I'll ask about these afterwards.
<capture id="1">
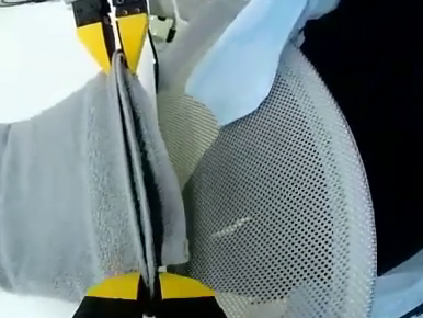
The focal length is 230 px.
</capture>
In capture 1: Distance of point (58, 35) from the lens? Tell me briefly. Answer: Around 12.6 inches.
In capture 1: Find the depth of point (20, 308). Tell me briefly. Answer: About 4.8 inches.
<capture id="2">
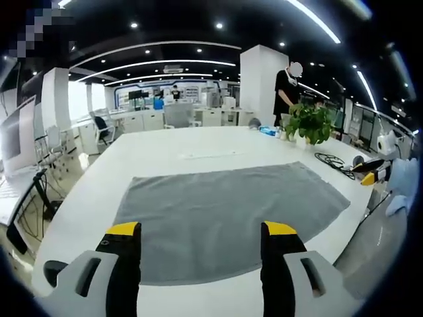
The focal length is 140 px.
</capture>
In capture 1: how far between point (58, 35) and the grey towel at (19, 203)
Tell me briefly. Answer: 13.2 inches
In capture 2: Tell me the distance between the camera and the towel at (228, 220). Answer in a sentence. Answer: Its depth is about 11.2 inches.
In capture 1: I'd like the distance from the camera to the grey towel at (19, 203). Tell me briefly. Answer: 6.3 inches from the camera.
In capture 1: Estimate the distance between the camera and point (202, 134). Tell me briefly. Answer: Around 10.5 inches.
